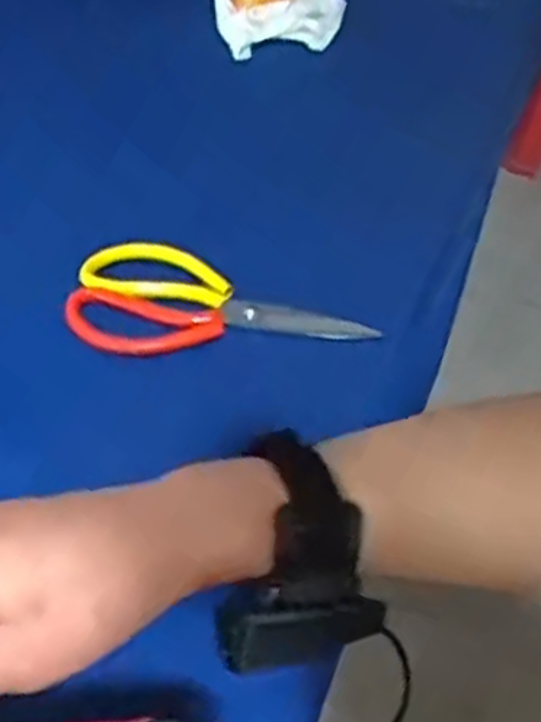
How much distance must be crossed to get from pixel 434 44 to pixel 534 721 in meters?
0.910

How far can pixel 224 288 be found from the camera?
658 millimetres

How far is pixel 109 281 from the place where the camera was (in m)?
0.657

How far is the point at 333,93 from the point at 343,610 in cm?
66.4

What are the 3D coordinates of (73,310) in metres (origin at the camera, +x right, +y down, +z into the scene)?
(-0.135, -0.033, 0.636)

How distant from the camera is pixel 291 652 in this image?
391 mm

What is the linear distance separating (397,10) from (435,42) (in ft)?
0.214

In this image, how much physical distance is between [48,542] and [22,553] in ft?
0.035

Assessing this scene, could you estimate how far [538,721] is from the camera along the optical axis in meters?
1.278

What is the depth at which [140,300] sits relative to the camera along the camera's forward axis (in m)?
0.648

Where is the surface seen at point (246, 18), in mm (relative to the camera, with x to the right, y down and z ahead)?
(-24, -320, 914)

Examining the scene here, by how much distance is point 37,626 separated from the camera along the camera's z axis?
1.095ft

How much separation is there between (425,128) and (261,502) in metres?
0.635

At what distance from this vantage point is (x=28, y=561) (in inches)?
13.37

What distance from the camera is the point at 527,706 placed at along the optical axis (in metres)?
1.277

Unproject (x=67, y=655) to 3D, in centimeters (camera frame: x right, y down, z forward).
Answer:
(-7.6, 11.0, 33.7)

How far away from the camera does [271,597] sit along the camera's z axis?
0.386m
